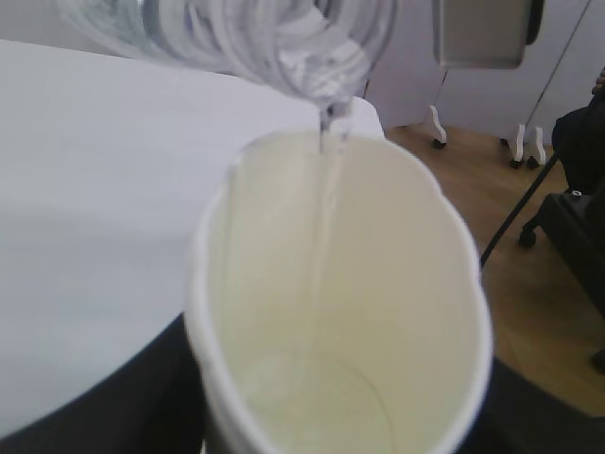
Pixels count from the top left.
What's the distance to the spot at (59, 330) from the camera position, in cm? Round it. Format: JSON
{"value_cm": 23}
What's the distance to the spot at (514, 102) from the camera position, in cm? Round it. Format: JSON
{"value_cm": 190}
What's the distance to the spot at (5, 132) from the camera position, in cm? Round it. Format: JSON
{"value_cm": 35}
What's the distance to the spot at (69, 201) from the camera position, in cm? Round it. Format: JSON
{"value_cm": 30}
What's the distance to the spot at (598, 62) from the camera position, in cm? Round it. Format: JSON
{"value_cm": 181}
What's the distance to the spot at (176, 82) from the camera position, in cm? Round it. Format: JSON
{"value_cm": 46}
